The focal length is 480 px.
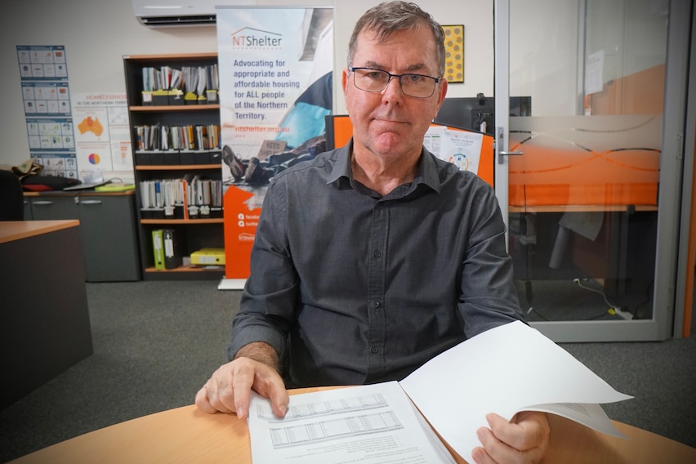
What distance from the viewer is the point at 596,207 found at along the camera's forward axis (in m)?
2.66

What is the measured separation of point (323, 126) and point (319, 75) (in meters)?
0.39

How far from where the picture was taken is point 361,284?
1056 millimetres

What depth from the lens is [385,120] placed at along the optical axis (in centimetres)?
102

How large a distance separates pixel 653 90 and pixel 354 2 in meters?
2.54

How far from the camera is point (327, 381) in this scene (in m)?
1.07

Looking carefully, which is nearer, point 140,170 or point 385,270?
point 385,270

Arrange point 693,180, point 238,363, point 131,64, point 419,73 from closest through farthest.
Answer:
point 238,363
point 419,73
point 693,180
point 131,64

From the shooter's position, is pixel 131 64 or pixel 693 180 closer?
pixel 693 180

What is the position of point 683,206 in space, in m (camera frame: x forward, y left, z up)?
(2.54, -1.77, 0.14)

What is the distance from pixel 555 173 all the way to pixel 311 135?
6.16 feet

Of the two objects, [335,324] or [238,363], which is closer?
[238,363]

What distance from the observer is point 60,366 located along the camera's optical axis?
2.42 m

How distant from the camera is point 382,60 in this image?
39.3 inches

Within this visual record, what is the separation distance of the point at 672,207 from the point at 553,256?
2.12 feet

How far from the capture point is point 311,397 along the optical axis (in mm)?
732

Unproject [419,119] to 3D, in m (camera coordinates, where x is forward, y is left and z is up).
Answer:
(1.03, -0.15, 0.24)

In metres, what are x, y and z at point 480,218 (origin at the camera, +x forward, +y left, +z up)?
(1.07, -0.30, 0.03)

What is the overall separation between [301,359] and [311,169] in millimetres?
442

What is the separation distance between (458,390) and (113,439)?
470 millimetres

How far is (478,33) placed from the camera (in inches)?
164

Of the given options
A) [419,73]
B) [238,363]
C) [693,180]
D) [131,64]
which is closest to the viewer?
[238,363]

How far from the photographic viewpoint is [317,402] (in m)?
0.71
